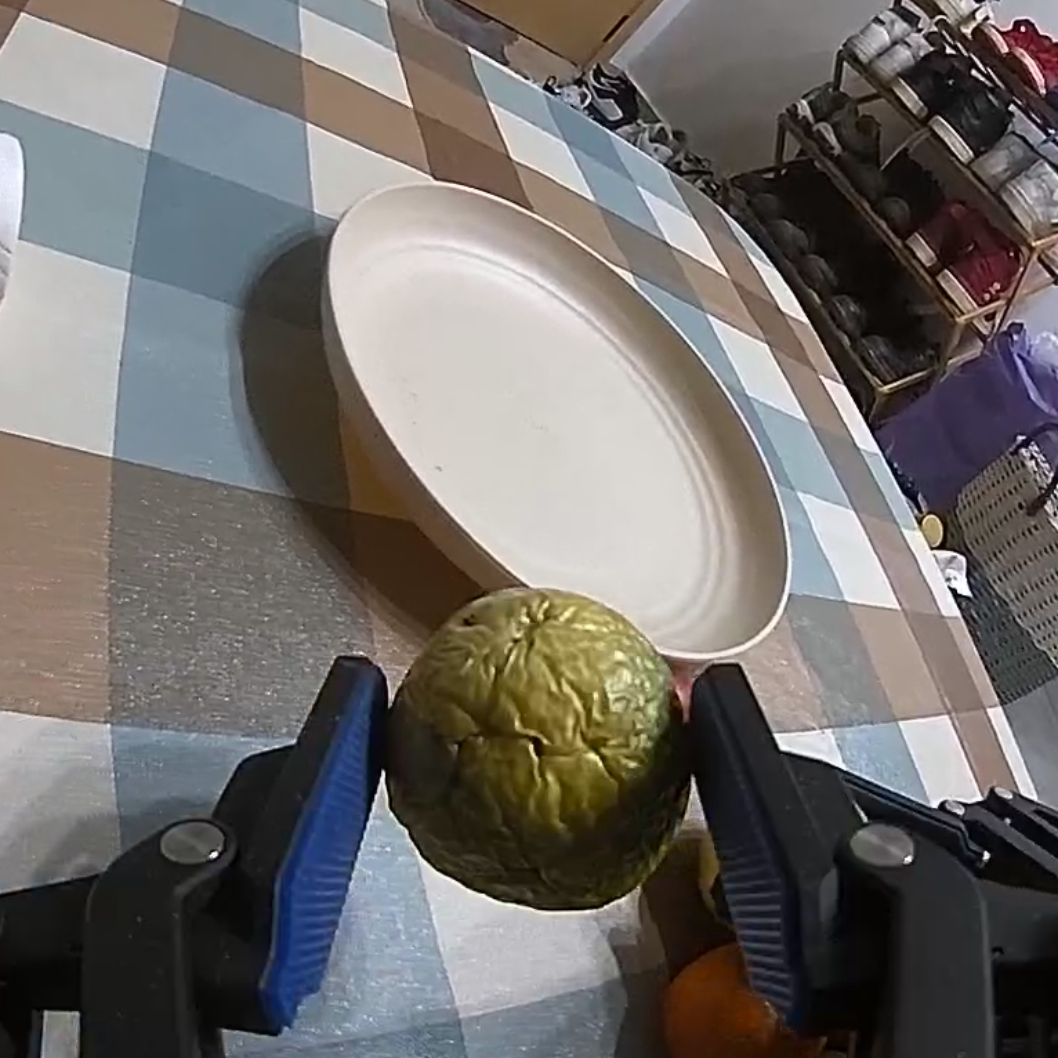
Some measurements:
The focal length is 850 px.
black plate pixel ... Not in view.
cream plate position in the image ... 423,260
